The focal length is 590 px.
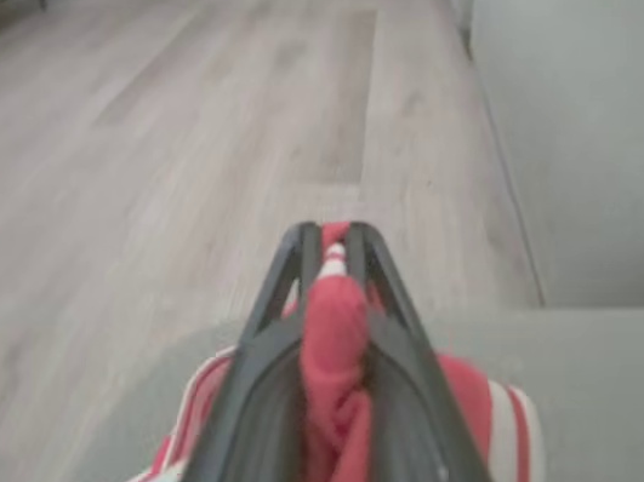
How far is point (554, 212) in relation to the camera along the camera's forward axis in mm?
695

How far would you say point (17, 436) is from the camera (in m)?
0.79

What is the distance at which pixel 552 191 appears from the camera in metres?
0.71

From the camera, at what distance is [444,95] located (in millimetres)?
1517

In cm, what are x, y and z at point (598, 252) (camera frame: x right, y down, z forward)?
(27.1, 1.1, 57.6)

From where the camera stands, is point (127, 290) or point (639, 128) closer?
point (639, 128)

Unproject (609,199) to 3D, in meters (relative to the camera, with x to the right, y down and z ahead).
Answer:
(0.279, -0.041, 0.565)

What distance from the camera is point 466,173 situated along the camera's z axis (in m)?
1.21

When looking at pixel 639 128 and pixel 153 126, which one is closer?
pixel 639 128

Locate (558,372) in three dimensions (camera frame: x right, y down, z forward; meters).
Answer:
(0.130, 0.072, 0.327)

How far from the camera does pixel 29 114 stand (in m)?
1.67

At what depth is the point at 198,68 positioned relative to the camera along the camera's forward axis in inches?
72.42

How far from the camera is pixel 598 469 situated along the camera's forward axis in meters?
0.28

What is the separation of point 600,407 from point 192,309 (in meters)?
0.74

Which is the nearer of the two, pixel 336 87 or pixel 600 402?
pixel 600 402

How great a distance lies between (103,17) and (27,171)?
1.29m

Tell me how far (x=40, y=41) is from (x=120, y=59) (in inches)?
19.99

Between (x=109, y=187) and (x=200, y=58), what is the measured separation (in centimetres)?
78.1

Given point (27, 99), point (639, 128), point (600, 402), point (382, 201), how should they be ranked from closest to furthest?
point (600, 402) < point (639, 128) < point (382, 201) < point (27, 99)

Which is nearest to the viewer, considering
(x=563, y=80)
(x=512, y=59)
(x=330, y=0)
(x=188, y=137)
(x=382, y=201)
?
(x=563, y=80)

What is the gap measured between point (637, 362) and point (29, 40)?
246.7cm

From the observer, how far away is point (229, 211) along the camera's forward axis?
1178mm

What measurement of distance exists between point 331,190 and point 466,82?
24.13 inches
